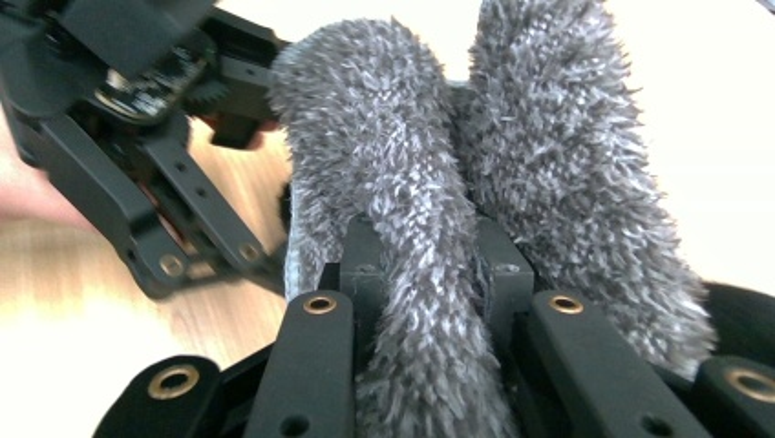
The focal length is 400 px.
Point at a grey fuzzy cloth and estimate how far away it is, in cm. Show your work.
Location: (534, 128)
Opposite edges: (285, 275), (644, 157)
Size in the image = sqrt((644 - 285)^2 + (275 - 157)^2) = 378 px
True size: about 8.4 cm
Distance from the camera = focal length * true size / size in the image = 400 * 8.4 / 378 = 8.9 cm
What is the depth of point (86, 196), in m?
0.11
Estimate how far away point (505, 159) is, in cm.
9.4
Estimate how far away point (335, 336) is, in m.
0.06
